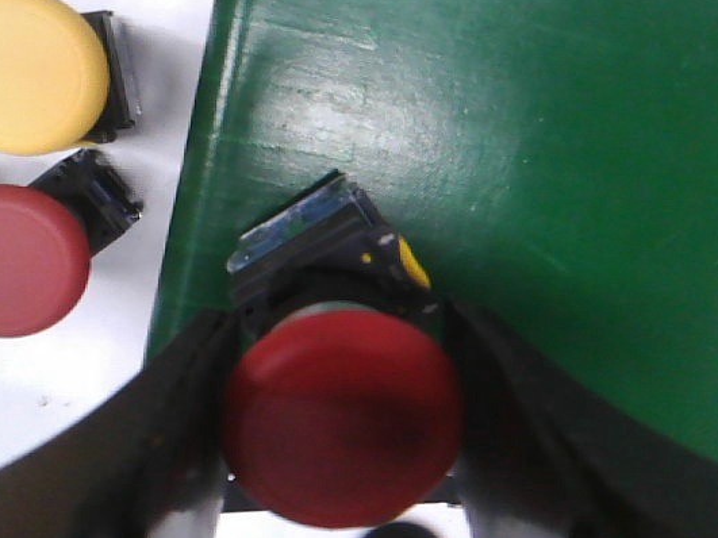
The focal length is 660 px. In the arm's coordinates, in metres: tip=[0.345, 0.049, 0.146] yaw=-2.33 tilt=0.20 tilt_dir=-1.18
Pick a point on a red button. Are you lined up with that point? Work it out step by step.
Red button: pixel (6, 256)
Going straight down, the gripper lands at: (336, 391)
Error right in the image ≈ -0.075 m
Error up in the image ≈ 0.009 m
Image right, in the arm's axes = (cos(yaw), sin(yaw)) = (cos(-2.33), sin(-2.33)) = (-0.688, -0.725)
Image up, in the arm's axes = (-sin(yaw), cos(yaw)) = (0.725, -0.688)
Move = error right × image right + error up × image up = -0.075 × (-0.688, -0.725) + 0.009 × (0.725, -0.688) = (0.058, 0.048) m
Goal = tip + move = (0.345, 0.049) + (0.058, 0.048) = (0.403, 0.097) m
Length of the move = √(0.058² + 0.048²) = 0.075 m
Lined up (within 0.02 m)? 0.075 ≥ 0.02, so no
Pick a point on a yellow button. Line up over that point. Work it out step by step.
Yellow button: pixel (20, 68)
Going straight down, the gripper lands at: (336, 391)
Error right in the image ≈ -0.071 m
Error up in the image ≈ 0.053 m
Image right, in the arm's axes = (cos(yaw), sin(yaw)) = (cos(-2.33), sin(-2.33)) = (-0.688, -0.725)
Image up, in the arm's axes = (-sin(yaw), cos(yaw)) = (0.725, -0.688)
Move = error right × image right + error up × image up = -0.071 × (-0.688, -0.725) + 0.053 × (0.725, -0.688) = (0.087, 0.015) m
Goal = tip + move = (0.345, 0.049) + (0.087, 0.015) = (0.432, 0.064) m
Length of the move = √(0.087² + 0.015²) = 0.088 m
Lined up already (within 0.02 m)? 0.088 ≥ 0.02, so no
